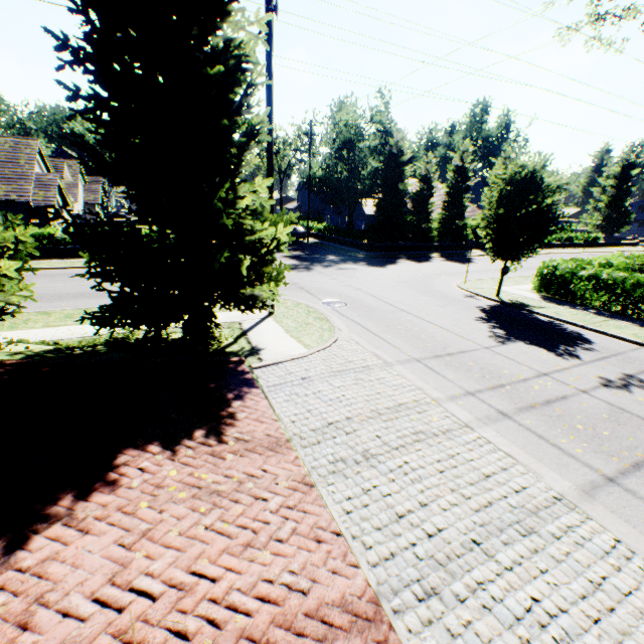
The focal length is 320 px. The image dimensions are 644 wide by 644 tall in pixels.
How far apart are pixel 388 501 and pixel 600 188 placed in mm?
106552

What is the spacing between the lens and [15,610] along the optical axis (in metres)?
2.80

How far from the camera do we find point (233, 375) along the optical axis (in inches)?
300

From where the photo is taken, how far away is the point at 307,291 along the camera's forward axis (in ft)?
51.6

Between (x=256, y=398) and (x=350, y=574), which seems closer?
(x=350, y=574)

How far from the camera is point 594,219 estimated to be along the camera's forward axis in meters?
65.6

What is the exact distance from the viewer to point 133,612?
2939 mm

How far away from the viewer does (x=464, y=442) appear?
5.77m

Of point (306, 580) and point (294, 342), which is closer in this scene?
point (306, 580)

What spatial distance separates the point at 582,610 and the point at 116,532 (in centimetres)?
505

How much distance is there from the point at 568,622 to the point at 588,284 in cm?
1660

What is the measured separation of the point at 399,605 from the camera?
3385 millimetres

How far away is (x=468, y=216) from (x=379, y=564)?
141ft

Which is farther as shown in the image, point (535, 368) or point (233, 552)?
point (535, 368)

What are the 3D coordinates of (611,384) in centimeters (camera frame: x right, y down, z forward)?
(729, 159, 812)

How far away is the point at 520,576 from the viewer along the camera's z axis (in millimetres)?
3654

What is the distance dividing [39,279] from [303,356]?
15.4 m

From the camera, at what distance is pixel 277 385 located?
7.38 metres

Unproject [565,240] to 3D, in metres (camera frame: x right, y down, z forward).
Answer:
(33.44, -11.15, 44.31)

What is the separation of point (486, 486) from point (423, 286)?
14150 mm

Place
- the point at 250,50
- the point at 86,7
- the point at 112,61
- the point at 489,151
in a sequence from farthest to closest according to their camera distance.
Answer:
the point at 489,151, the point at 250,50, the point at 112,61, the point at 86,7

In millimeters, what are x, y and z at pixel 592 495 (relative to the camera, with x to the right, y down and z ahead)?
(4038, 2594, 4812)

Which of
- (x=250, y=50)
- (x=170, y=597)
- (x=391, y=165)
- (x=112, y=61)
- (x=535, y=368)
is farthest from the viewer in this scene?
(x=391, y=165)
